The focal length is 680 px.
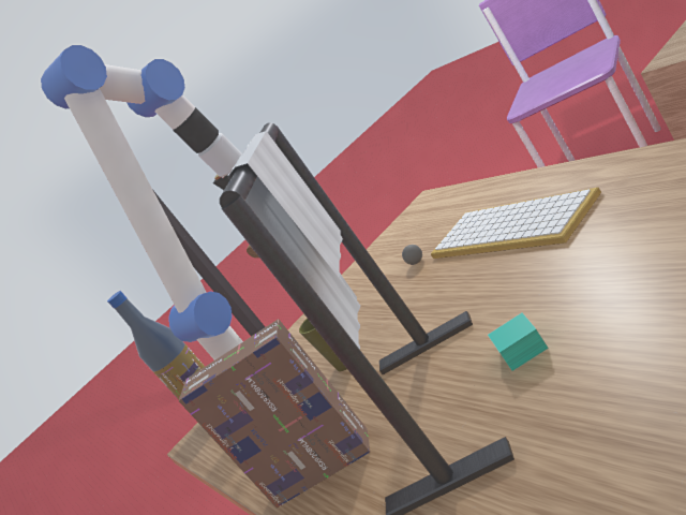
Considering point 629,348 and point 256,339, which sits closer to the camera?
point 629,348

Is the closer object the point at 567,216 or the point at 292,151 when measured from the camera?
the point at 292,151

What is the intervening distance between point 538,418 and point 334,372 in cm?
45.3

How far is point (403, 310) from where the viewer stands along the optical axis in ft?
3.297

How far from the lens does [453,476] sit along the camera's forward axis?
0.749 m

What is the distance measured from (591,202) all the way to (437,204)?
1.541 ft

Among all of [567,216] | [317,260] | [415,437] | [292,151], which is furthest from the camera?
[567,216]

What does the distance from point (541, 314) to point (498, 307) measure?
0.091 m

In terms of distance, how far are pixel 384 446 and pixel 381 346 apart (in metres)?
0.256

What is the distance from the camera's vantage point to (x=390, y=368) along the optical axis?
1.039 metres

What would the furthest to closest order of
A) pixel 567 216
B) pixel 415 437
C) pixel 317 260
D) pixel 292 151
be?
pixel 567 216
pixel 292 151
pixel 317 260
pixel 415 437

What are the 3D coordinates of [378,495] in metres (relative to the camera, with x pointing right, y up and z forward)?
(0.043, -0.287, 0.820)

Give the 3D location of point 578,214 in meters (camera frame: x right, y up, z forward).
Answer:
(0.368, 0.068, 1.060)

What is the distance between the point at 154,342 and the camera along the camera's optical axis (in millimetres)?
1211

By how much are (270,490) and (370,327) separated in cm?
37.8

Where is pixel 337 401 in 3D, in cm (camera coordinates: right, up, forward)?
(-0.8, -19.2, 90.0)

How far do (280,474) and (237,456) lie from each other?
0.208 ft

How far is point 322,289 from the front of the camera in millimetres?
790

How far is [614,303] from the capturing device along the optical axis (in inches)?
33.37

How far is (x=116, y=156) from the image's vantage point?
1.088 meters

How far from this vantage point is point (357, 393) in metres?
1.048

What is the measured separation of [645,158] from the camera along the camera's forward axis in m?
1.105
